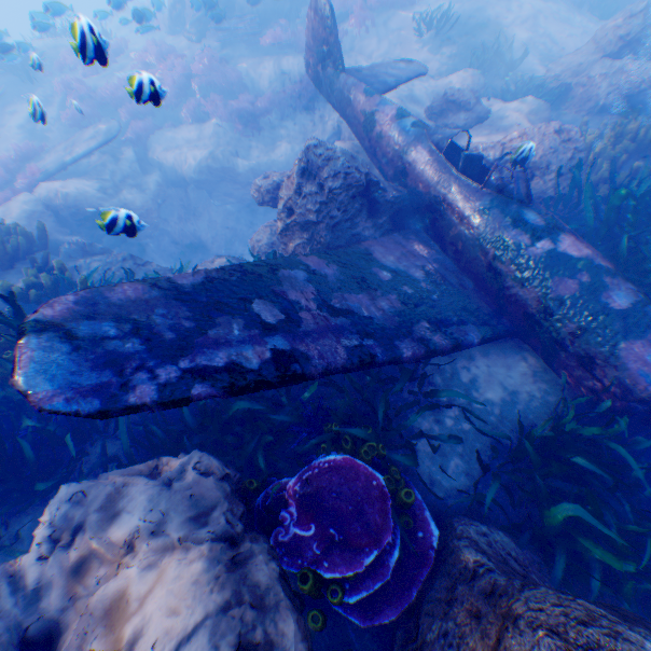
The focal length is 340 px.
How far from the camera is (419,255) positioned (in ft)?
20.7

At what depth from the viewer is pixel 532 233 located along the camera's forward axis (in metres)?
5.08

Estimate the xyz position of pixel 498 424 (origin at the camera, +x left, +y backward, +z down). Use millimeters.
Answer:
(-2313, -4613, 1327)

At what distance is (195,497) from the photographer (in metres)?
3.18

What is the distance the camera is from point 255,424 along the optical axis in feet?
14.5

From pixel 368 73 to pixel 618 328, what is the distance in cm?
843

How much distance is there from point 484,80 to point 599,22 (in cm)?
753

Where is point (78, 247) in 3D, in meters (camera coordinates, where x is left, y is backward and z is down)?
(6.40, -8.89, -2.00)

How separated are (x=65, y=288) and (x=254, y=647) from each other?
739cm

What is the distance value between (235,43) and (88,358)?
19440 mm

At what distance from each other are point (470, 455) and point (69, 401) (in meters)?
4.34

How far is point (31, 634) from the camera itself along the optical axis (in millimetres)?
2683

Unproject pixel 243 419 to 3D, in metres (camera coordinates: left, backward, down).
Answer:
(1.23, -5.11, 1.42)

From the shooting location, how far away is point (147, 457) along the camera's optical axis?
15.8 feet

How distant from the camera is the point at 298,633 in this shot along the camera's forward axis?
2162 mm

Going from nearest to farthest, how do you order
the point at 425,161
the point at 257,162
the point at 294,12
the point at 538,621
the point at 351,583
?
the point at 538,621
the point at 351,583
the point at 425,161
the point at 257,162
the point at 294,12

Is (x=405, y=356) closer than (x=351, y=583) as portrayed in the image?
No

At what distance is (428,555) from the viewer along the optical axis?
11.6ft

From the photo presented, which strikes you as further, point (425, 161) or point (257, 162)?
point (257, 162)

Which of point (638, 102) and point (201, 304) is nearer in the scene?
point (201, 304)

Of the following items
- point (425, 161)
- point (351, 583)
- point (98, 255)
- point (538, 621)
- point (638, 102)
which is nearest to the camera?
point (538, 621)

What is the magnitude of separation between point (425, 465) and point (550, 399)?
2048 mm

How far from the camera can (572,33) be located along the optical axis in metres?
13.7
